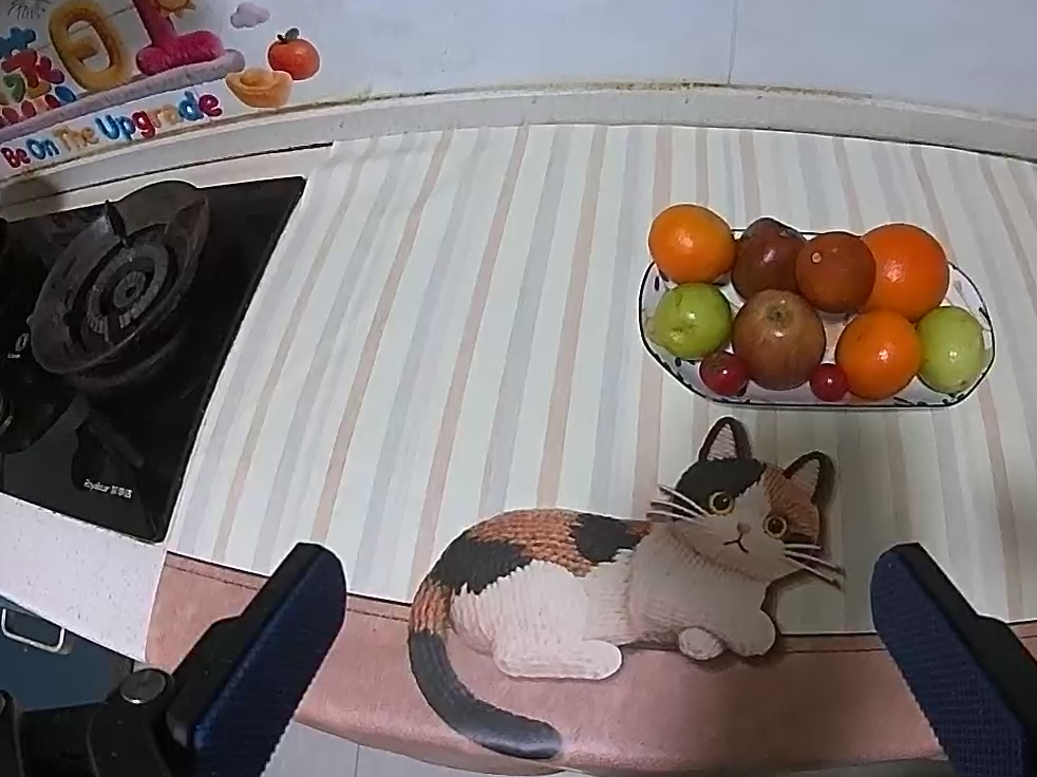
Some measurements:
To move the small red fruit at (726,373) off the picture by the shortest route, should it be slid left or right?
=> Right
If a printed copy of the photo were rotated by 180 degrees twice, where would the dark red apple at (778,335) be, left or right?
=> Right
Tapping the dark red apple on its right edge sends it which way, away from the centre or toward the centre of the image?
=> Toward the centre
